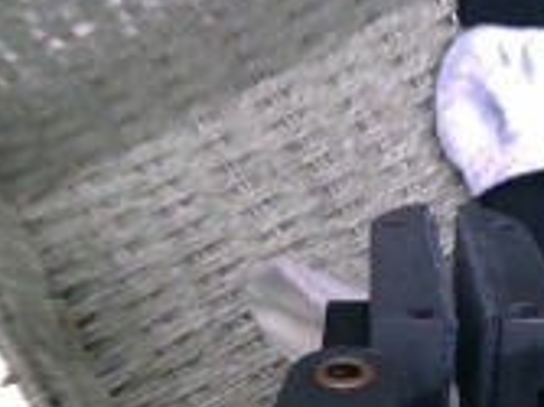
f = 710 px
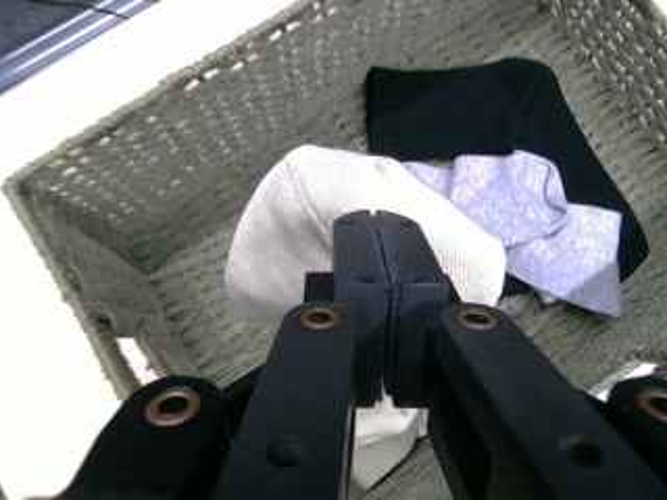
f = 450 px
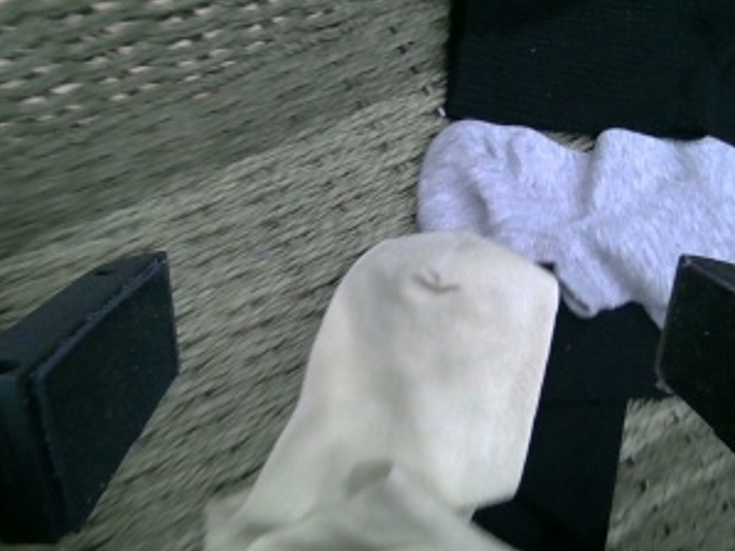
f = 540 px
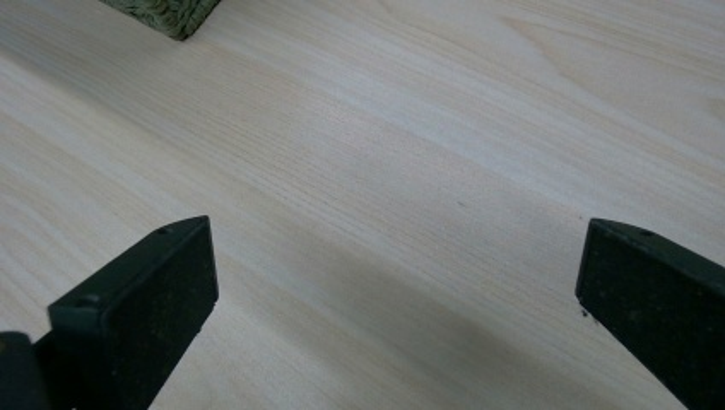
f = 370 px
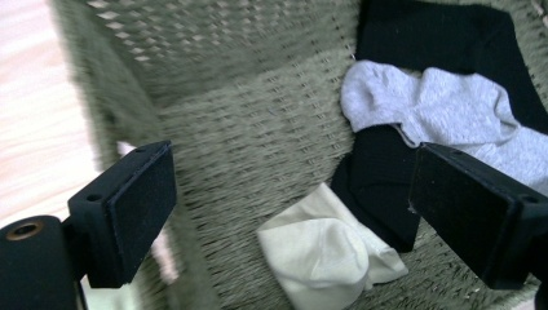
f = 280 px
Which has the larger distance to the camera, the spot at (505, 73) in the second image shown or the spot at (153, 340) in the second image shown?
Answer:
spot at (505, 73) in the second image shown
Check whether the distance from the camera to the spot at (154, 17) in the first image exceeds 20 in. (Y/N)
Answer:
N.
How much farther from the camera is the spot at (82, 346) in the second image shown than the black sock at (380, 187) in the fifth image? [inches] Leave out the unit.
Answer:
4.0
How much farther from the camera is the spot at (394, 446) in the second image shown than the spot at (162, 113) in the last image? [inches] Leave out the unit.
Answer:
1.5
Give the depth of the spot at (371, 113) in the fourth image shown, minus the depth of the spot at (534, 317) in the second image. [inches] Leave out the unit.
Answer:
-6.2
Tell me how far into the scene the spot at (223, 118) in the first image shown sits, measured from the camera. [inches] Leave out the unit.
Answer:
11.1
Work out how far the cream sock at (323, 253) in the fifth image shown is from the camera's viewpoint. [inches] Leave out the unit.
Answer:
7.6
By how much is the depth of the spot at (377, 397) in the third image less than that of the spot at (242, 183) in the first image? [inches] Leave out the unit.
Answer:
4.0
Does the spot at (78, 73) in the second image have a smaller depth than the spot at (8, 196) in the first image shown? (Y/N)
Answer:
N.
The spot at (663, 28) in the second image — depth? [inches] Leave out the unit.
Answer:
11.1
